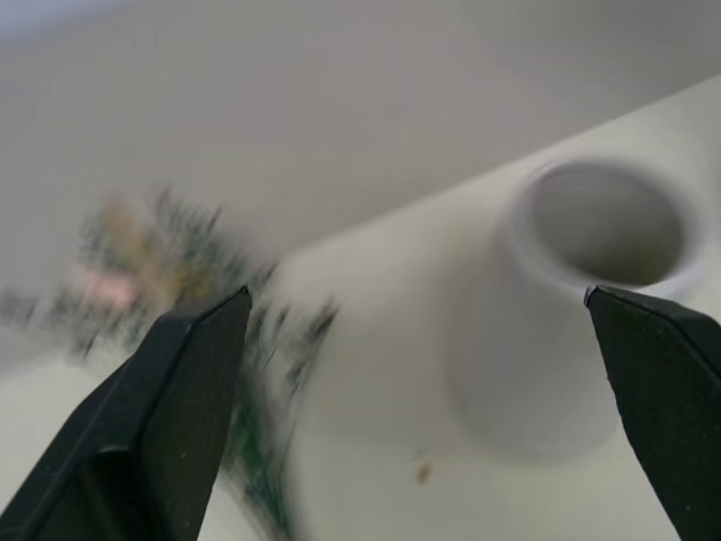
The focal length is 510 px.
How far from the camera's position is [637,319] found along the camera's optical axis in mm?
85

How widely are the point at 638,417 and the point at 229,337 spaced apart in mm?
71

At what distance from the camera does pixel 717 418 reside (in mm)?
66

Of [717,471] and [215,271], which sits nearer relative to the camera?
[717,471]

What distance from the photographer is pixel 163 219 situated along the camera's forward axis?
296 mm

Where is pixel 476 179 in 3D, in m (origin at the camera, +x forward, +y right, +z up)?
(0.344, 0.079, 0.062)

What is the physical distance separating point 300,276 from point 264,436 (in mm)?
99

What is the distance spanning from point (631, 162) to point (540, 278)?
56 millimetres

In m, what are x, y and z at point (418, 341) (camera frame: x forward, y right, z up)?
(0.288, 0.033, -0.040)

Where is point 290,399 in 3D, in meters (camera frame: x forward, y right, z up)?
(0.278, -0.038, -0.070)

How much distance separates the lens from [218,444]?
0.08 meters

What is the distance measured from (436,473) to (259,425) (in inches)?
3.73

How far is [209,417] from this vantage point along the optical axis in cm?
7.8

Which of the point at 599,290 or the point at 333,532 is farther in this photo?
the point at 333,532

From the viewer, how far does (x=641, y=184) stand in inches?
6.44

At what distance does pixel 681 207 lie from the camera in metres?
0.15

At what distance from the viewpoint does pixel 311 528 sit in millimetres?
243

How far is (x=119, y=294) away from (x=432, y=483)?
0.624 feet

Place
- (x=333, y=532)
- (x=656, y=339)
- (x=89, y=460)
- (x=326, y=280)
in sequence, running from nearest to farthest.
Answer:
(x=89, y=460)
(x=656, y=339)
(x=333, y=532)
(x=326, y=280)

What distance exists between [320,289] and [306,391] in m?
0.07

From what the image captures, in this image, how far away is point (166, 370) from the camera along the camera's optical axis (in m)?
0.07

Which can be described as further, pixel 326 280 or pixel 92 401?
pixel 326 280

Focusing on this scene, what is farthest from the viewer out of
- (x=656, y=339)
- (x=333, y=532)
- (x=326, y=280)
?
(x=326, y=280)
